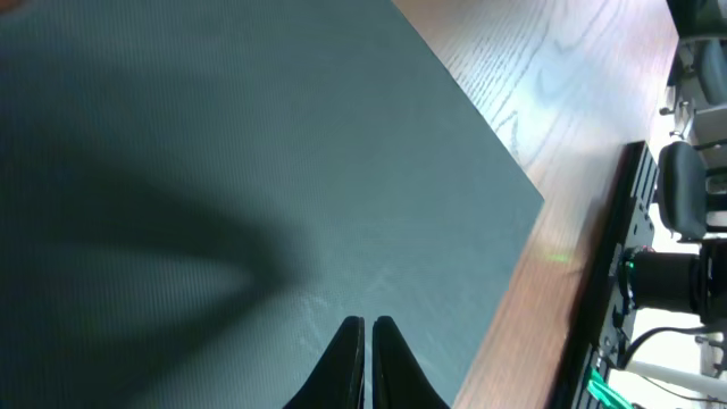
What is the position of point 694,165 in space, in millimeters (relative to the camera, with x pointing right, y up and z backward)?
(1787, 217, -1985)

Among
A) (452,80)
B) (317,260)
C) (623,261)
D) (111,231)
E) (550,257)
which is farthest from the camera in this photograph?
(623,261)

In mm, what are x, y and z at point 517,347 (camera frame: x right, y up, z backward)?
(135, -127, -327)

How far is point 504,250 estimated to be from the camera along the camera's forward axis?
0.553 ft

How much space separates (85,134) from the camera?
0.308ft

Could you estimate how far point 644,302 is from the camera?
39.1 centimetres

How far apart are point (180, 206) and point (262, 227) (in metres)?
0.025

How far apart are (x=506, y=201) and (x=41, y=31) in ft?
0.567

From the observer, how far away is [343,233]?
0.130 m

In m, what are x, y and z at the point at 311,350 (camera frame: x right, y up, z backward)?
(-0.018, -0.049, -0.124)

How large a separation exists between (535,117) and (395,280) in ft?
0.998

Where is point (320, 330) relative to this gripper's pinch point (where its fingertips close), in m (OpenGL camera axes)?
(-0.014, -0.009, -0.030)

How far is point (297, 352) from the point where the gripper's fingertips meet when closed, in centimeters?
3.7

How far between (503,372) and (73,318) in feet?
1.035

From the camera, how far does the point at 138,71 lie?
0.331 feet

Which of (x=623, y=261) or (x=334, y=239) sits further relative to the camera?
(x=623, y=261)

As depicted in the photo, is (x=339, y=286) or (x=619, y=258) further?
(x=619, y=258)

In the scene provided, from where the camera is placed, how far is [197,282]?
10.8 cm

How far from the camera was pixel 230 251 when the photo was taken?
0.113m

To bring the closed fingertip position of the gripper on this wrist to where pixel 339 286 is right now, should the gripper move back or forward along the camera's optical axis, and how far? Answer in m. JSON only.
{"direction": "forward", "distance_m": 0.033}

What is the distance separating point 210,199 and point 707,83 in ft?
10.586

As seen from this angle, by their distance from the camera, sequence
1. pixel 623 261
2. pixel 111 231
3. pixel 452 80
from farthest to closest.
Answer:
pixel 623 261, pixel 452 80, pixel 111 231

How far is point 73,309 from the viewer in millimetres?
91

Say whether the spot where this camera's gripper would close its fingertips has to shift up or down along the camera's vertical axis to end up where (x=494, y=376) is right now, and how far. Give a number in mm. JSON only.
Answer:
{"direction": "down", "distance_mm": 110}

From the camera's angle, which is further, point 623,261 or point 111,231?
point 623,261

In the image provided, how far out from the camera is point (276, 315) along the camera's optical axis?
0.119m

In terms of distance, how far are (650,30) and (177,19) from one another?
73.2 centimetres
